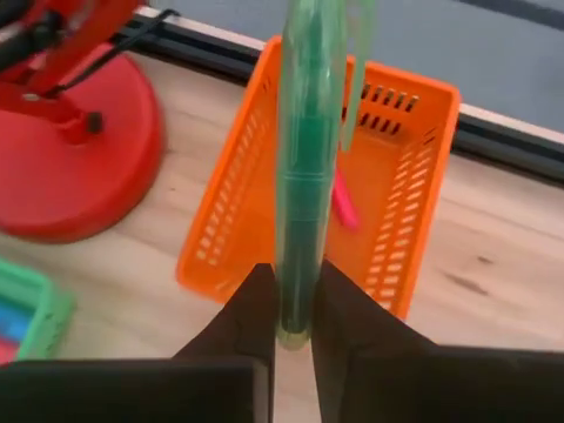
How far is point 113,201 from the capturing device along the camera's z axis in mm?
232

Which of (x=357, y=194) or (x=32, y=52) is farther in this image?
(x=357, y=194)

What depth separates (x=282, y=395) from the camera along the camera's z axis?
0.754 ft

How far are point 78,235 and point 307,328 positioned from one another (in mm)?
202

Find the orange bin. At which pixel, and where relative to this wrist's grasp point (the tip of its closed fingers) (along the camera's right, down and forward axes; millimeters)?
(393, 153), offset (75, -59, 159)

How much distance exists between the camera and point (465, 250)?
0.257 m

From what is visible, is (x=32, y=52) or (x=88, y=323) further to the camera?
(x=88, y=323)

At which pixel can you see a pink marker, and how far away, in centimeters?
(343,202), 25.3 centimeters

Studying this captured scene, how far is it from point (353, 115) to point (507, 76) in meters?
1.063

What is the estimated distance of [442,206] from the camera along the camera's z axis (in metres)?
0.264

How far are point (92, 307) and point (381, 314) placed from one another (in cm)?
21.8

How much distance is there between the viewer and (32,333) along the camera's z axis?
0.181m

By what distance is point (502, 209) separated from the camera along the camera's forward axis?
26.5cm

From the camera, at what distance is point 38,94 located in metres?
0.185

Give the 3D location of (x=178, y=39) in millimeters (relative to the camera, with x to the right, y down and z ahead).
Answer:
(-76, -125, 271)

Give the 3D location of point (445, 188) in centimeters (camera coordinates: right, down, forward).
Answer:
(11.0, -1.5, 26.7)

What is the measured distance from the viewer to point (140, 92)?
24.7cm

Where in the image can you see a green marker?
(301, 140)

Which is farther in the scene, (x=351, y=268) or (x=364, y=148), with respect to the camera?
(x=364, y=148)

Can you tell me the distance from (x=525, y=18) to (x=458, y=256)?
121.3 cm
